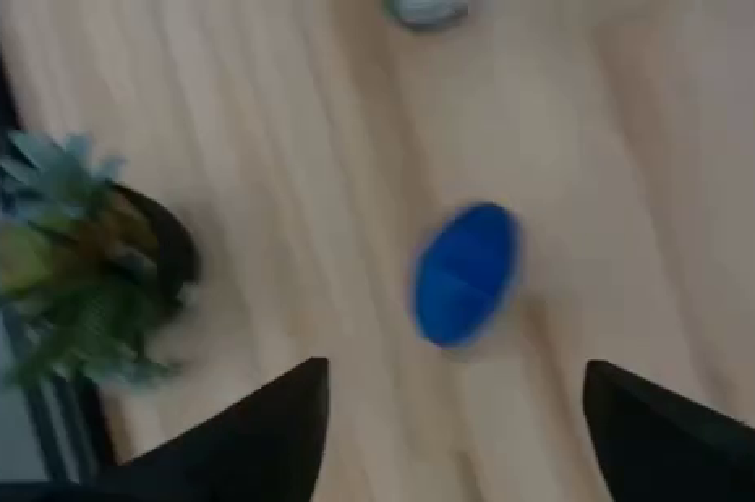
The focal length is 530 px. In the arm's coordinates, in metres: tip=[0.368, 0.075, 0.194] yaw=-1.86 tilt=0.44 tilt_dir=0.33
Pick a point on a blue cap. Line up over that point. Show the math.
Blue cap: pixel (465, 295)
Spot straight below the gripper: (532, 331)
Offset right in the picture ≈ -0.022 m
Offset up in the picture ≈ 0.020 m
Picture right, in the arm's axes = (cos(yaw), sin(yaw)) = (cos(-1.86), sin(-1.86)) = (-0.285, -0.958)
Picture up, in the arm's axes = (-sin(yaw), cos(yaw)) = (0.958, -0.285)
Move = offset right · picture right + offset up · picture up = -0.022 · (-0.285, -0.958) + 0.020 · (0.958, -0.285) = (0.025, 0.015) m
Goal = tip + move = (0.368, 0.075) + (0.025, 0.015) = (0.393, 0.090) m
Distance to move = √(0.025² + 0.015²) = 0.029 m
Already lined up (within 0.02 m)? 0.029 ≥ 0.02, so no
